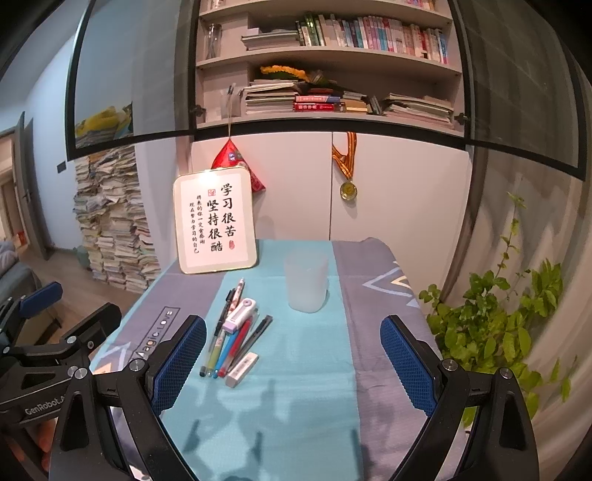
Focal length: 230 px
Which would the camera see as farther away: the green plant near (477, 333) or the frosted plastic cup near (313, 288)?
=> The green plant.
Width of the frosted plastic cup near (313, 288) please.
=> 0.071 meters.
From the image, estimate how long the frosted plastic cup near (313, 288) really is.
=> 0.112 meters.
